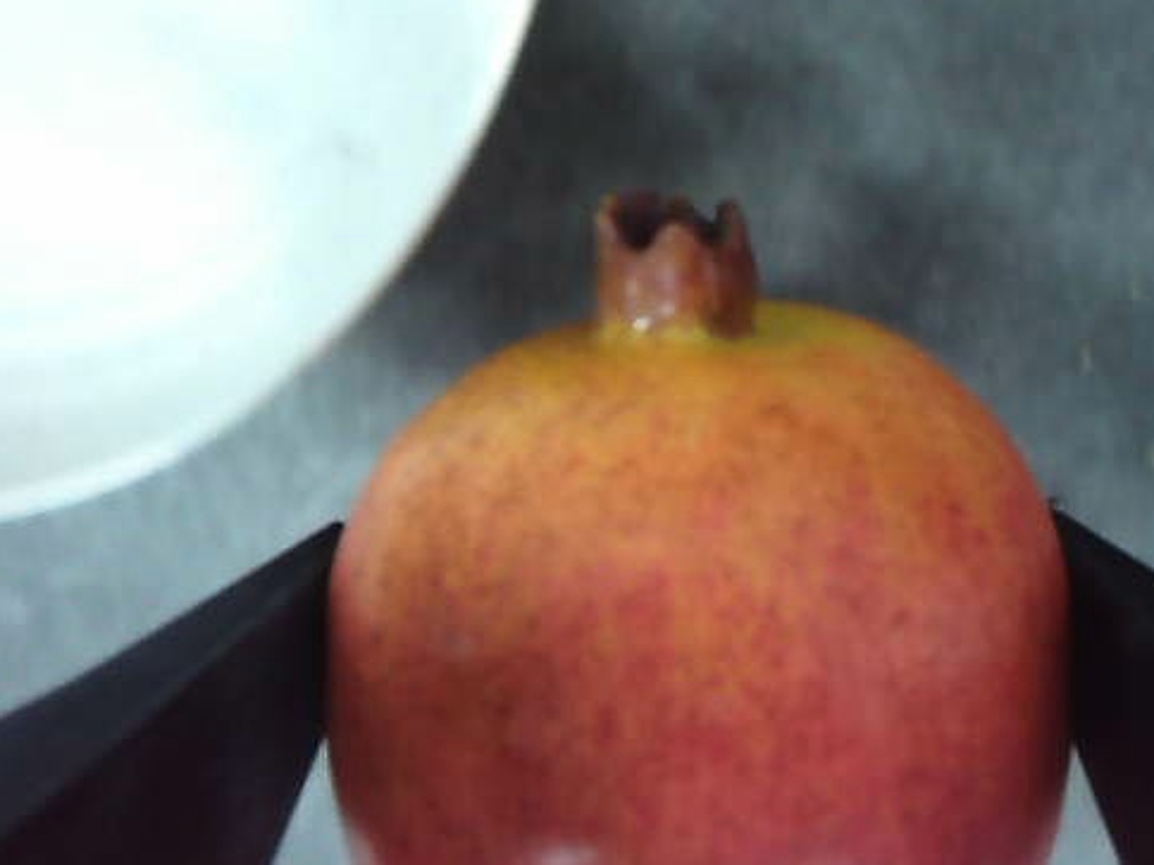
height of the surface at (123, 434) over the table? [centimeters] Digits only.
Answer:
2.2
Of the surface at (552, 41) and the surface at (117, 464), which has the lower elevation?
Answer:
surface at (552, 41)
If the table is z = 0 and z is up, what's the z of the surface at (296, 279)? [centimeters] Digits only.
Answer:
1.5
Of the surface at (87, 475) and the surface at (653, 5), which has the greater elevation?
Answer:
surface at (87, 475)
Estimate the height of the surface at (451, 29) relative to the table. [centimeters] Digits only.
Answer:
1.6
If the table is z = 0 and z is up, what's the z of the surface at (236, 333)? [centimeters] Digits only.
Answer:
1.6
